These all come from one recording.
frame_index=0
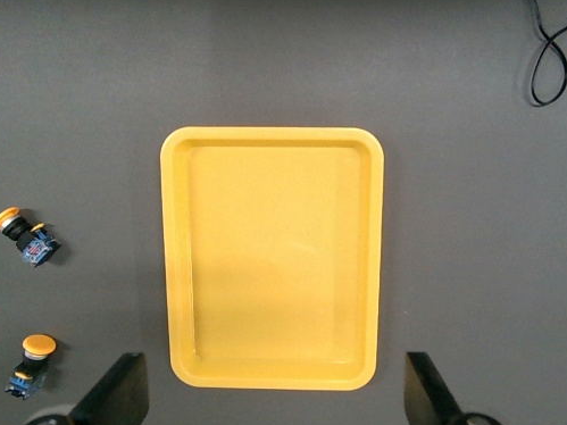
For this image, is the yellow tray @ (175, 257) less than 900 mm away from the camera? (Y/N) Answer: Y
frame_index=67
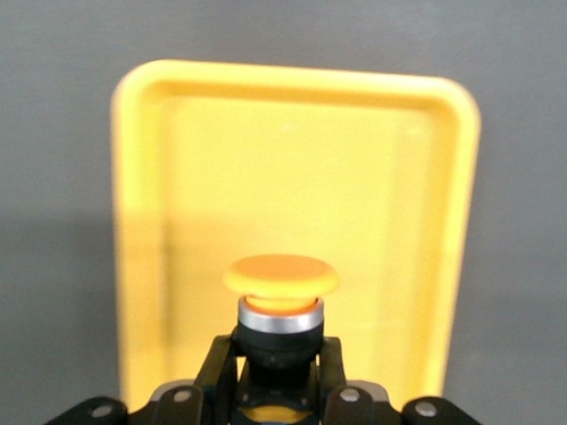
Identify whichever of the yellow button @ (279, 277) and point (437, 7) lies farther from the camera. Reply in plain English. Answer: Looks like point (437, 7).
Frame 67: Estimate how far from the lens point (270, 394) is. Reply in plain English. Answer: It's 134 mm away.
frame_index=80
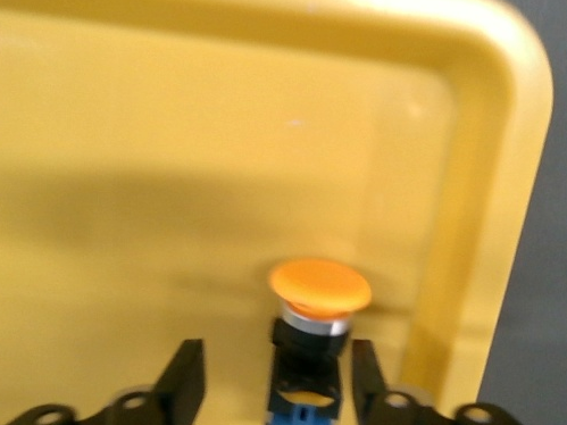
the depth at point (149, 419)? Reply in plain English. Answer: I'd say 108 mm.
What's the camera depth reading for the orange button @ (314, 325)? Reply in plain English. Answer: 162 mm.
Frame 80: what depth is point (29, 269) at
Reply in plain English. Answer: 196 mm or so.
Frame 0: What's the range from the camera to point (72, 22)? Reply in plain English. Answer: Around 541 mm.
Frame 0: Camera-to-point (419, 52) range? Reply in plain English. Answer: Estimated at 516 mm.
